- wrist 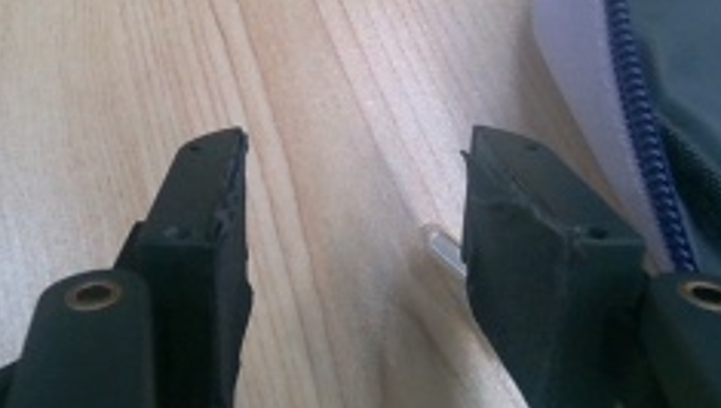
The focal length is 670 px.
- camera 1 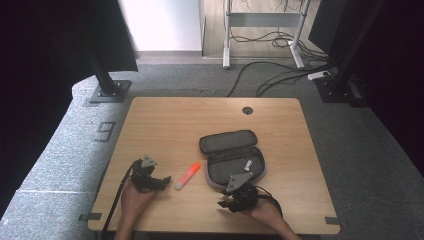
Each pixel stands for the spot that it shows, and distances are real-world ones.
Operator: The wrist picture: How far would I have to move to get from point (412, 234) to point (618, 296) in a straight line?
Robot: About 6 cm apart.
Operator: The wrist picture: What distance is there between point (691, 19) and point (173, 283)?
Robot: About 11 cm.
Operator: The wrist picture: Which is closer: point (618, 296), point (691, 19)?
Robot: Point (618, 296) is nearer.
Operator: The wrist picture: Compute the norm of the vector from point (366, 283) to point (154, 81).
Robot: About 6 cm.
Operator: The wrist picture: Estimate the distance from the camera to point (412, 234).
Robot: 13 cm.
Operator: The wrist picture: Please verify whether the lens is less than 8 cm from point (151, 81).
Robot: no
